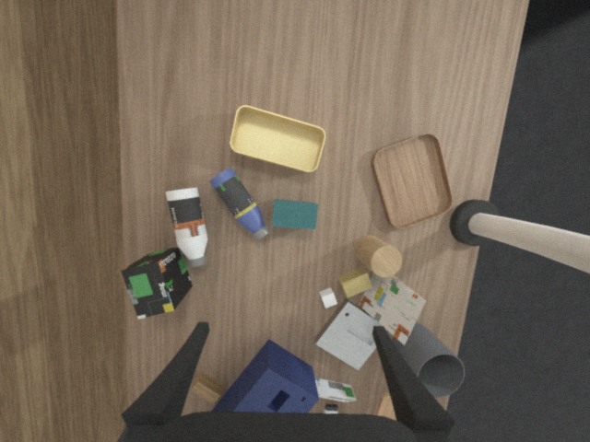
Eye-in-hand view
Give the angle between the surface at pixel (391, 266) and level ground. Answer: ~0°.
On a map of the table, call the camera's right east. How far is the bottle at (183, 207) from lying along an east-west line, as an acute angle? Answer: ~82°.
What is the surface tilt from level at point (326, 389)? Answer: ~90°.
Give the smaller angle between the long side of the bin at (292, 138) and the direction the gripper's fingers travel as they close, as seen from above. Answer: ~13°.
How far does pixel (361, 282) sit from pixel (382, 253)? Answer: ~0.09m.
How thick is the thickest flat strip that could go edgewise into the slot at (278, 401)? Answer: ~0.02m.
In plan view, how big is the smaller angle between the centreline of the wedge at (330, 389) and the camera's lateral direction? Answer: ~16°.
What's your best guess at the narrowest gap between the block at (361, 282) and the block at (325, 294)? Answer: ~0.02m.
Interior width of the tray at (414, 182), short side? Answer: ~0.12m.
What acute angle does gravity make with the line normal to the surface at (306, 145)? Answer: ~0°.
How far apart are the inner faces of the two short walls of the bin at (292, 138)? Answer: ~0.14m.
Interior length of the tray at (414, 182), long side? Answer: ~0.15m.
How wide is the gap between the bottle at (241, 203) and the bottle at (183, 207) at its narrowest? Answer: ~0.02m.
